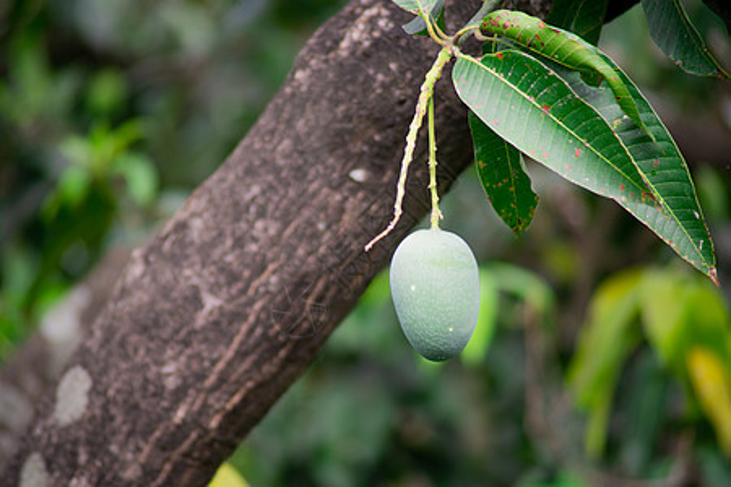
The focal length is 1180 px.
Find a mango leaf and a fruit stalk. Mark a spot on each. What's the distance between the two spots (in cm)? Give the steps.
Mango leaf: pixel (655, 172), depth ≈ 72.3 cm
Fruit stalk: pixel (411, 138), depth ≈ 71.5 cm
Offset across the image ≈ 15.1 cm
Depth offset = 72.3 - 71.5 = 0.8 cm
Total distance = sqrt(offset across the image^2 + depth offset^2) = sqrt(15.1^2 + 0.8^2) = 15.1 cm
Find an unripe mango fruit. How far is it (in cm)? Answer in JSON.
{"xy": [436, 293], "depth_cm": 72.8}
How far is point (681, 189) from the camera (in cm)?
72.4
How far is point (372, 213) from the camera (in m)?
0.96
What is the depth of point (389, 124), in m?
0.94
